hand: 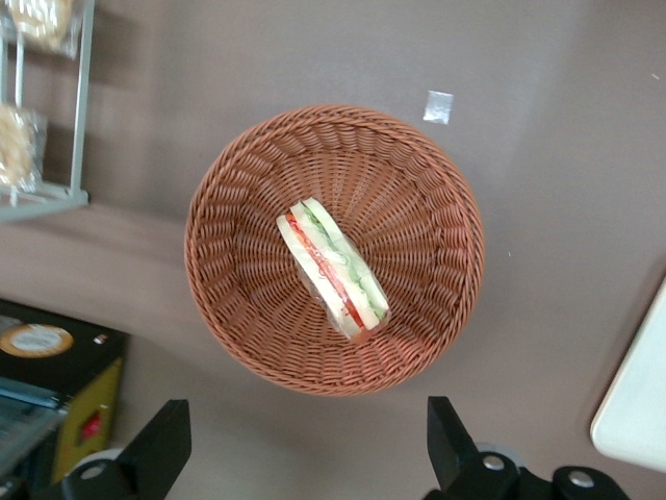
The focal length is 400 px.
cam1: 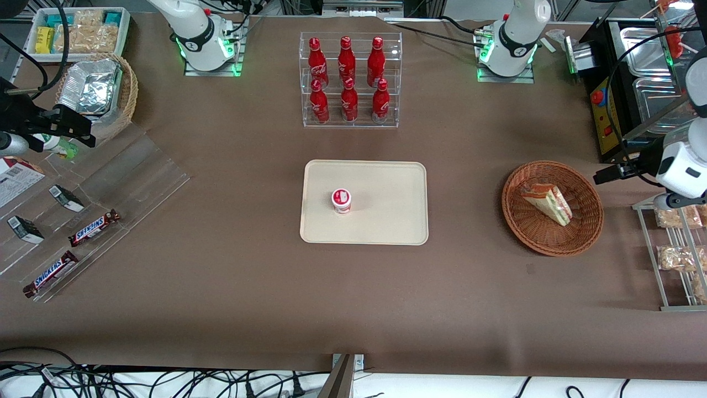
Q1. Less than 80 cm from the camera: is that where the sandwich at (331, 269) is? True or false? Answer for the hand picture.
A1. true

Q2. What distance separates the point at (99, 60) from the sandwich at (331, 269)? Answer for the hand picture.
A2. 32.1 cm

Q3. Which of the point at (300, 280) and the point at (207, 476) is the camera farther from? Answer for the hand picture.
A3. the point at (207, 476)

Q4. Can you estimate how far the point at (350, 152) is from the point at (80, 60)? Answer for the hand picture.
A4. 28.0 cm

